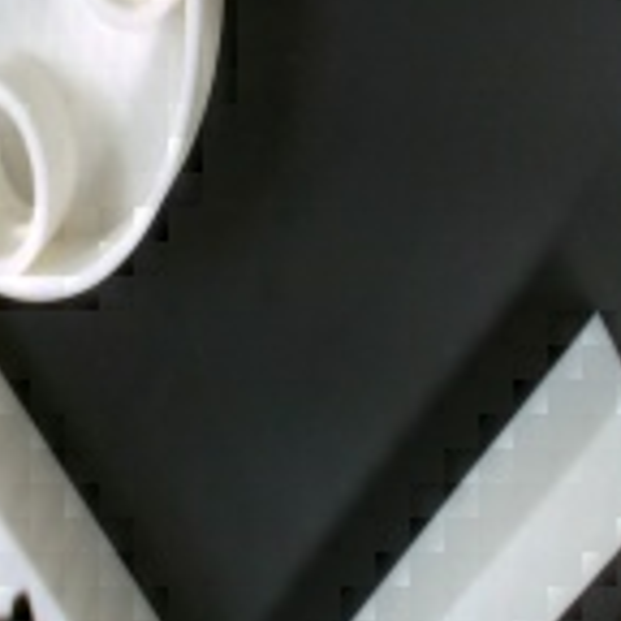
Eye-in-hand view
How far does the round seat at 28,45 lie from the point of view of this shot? 19.1 centimeters
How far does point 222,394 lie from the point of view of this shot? 22.3 centimeters
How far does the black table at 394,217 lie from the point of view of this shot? 20.7 centimeters
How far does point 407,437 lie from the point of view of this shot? 22.2 centimeters
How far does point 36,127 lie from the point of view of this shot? 17.8 centimeters
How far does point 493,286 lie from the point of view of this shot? 21.0 centimeters
